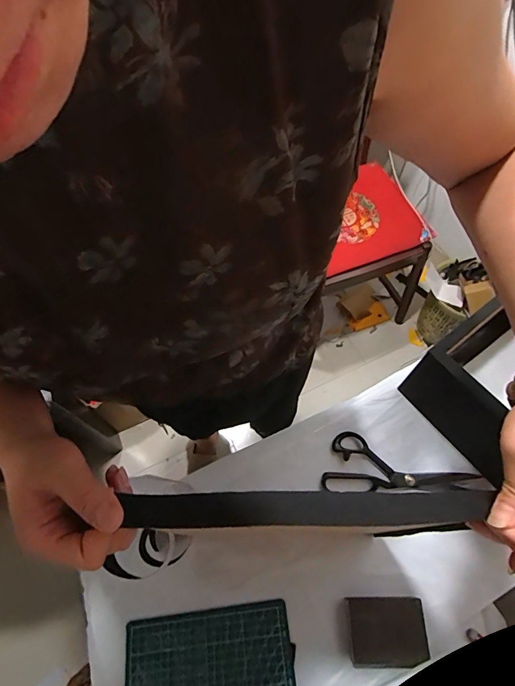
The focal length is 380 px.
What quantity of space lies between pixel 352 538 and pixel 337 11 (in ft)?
1.991

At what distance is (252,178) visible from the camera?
20.0cm

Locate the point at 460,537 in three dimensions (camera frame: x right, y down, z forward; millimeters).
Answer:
(303, 291, 565)

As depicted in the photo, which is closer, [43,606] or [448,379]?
[448,379]

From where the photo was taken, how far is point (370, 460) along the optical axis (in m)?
0.612

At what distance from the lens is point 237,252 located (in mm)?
235

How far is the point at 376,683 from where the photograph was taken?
19.08 inches

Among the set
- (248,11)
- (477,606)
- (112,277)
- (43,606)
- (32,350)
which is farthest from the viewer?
(43,606)

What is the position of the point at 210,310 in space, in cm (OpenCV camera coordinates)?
(-3.3, -2.3, 26.9)

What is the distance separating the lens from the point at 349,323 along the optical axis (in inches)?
62.81

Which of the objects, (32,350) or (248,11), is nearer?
(248,11)

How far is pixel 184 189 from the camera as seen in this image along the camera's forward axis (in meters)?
0.195

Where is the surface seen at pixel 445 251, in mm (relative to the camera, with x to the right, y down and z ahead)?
(808, -394, 1629)

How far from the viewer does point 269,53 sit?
0.157 m

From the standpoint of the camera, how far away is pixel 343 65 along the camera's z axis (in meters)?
0.170

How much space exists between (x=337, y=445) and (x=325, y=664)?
11.30 inches

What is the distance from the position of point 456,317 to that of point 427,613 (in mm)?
1082

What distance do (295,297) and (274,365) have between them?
21.1cm

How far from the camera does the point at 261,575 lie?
1.772 feet

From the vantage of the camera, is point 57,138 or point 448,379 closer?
point 57,138

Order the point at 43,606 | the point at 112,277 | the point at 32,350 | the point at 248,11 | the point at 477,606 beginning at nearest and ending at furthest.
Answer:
the point at 248,11
the point at 112,277
the point at 32,350
the point at 477,606
the point at 43,606

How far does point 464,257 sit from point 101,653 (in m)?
1.683

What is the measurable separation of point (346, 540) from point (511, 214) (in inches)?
19.09
